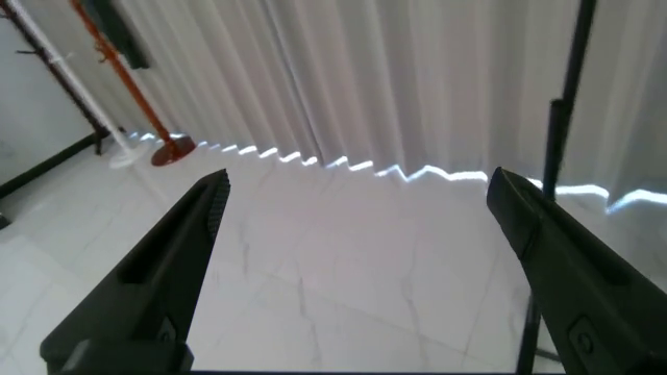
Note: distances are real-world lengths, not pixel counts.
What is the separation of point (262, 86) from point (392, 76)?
767 millimetres

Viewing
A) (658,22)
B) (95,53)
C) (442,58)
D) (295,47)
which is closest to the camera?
(658,22)

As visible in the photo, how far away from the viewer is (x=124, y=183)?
233.9cm

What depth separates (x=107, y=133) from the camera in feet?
10.184

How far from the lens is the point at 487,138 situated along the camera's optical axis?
1365mm

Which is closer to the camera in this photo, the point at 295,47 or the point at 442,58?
the point at 442,58

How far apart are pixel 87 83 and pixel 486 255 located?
323.7 cm

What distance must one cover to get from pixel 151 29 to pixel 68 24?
2.890 feet

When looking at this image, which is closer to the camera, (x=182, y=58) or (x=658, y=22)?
(x=658, y=22)

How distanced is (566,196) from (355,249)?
2.854 feet

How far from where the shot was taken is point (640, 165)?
3.810 feet

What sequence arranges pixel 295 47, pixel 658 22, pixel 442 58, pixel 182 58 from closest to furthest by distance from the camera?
pixel 658 22 → pixel 442 58 → pixel 295 47 → pixel 182 58

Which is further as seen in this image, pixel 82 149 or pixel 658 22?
pixel 82 149

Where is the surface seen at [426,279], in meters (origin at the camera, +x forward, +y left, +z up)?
(1.220, -0.346, -0.329)

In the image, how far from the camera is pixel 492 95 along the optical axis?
1.252 m

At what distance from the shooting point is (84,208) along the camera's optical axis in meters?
2.214

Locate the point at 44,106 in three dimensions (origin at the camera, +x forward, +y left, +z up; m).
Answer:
(2.842, 2.439, 0.700)

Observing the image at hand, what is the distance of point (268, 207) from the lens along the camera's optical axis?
1.745 meters

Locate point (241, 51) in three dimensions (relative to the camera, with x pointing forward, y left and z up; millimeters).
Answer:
(1731, 461, 707)

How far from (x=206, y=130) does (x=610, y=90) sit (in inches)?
87.37

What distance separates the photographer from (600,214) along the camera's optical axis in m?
1.235

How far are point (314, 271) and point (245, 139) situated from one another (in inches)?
47.93

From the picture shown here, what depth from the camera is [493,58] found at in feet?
3.839
